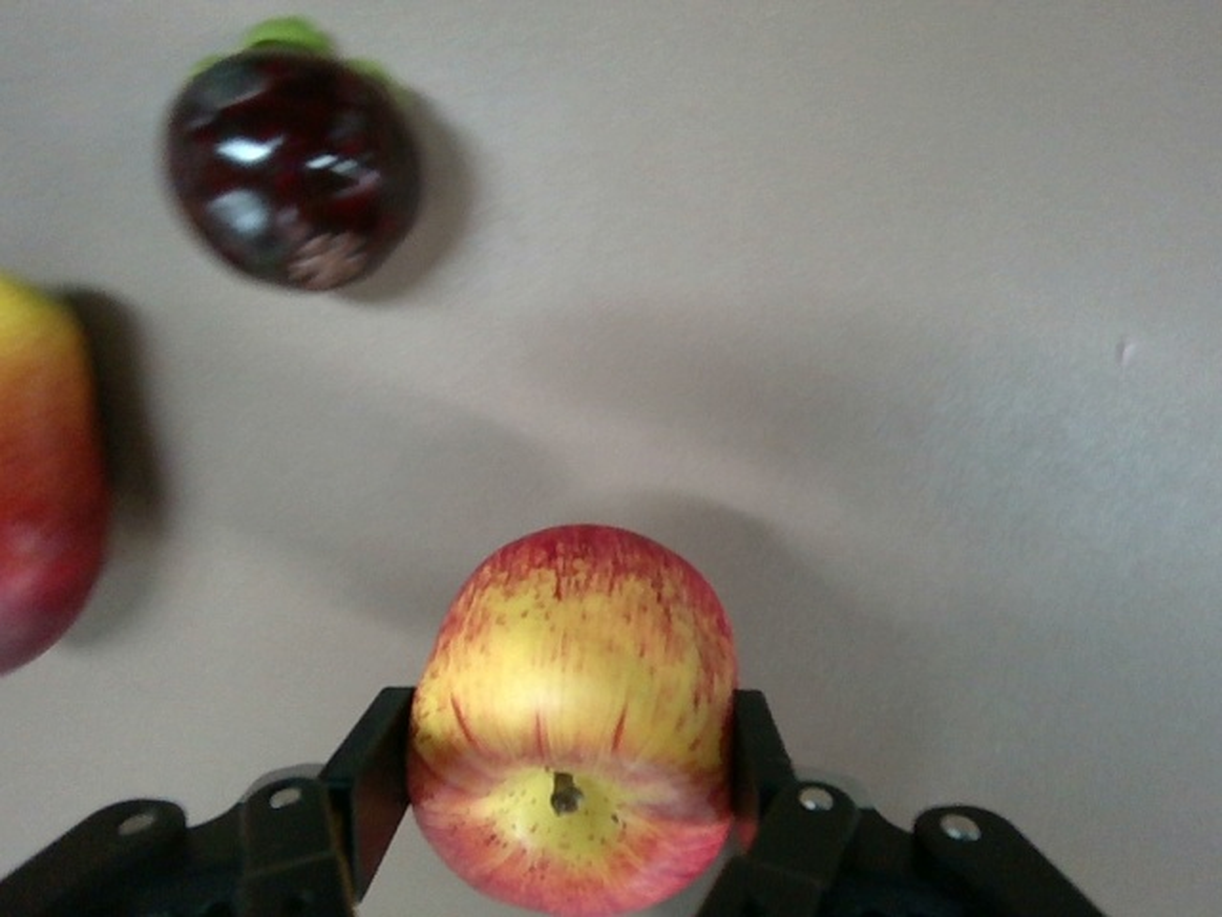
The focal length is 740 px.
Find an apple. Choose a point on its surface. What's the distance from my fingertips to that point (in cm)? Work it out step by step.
Where the fingertips would meet: at (570, 746), depth ~ 16.4 cm
Apple: at (575, 702), depth ~ 12.7 cm
Ahead = object depth - fingertip depth = 12.7 - 16.4 = -3.7 cm
Right of the fingertips ~ 0.3 cm
Down from the fingertips ~ -2.2 cm
Distance = sqrt(ahead**2 + right**2 + down**2) = sqrt((-3.7)**2 + 0.3**2 + (-2.2)**2) = 4.3 cm
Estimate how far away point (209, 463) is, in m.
0.238
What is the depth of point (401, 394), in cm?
23.0
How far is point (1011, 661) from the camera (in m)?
0.241
